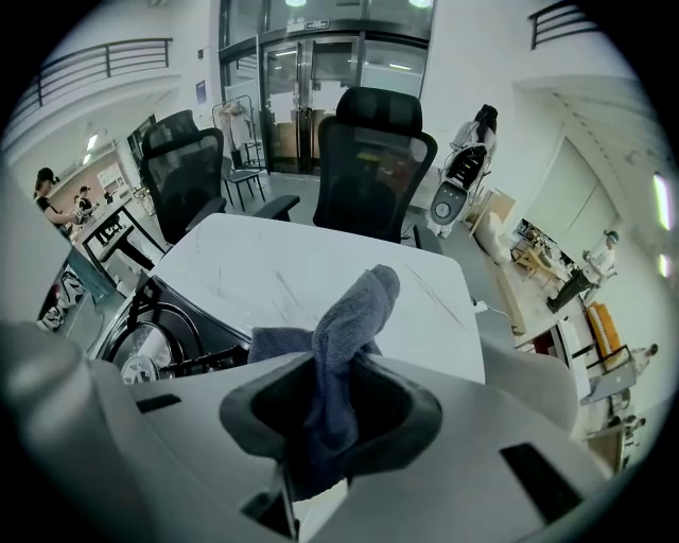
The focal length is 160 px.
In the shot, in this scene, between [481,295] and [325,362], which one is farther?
[481,295]

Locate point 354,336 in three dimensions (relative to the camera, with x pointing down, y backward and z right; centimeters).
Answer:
(3.8, -9.6, 1.2)

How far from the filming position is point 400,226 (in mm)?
732

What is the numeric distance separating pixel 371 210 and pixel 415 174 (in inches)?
10.07

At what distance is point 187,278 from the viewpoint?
0.832 ft

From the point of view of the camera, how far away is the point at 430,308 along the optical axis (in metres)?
0.25

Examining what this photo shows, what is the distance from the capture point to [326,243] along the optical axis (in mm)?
334

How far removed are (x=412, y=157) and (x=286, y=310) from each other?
73.6 cm

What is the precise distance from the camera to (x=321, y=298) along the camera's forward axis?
0.25m

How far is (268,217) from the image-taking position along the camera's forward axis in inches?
19.34

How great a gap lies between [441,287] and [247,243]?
0.41 m

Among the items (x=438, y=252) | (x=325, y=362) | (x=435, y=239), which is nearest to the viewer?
(x=325, y=362)

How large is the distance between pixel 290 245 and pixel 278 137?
3.31 metres

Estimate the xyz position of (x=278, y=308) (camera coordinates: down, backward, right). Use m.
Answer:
(0.050, -0.237, -0.088)

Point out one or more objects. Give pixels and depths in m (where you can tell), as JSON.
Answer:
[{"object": "cloth", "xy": [355, 314], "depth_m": 0.101}, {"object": "stove", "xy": [159, 340]}]

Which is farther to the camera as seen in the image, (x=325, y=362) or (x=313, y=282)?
(x=313, y=282)

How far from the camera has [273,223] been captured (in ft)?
1.22

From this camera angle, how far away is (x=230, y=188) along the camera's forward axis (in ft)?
6.98
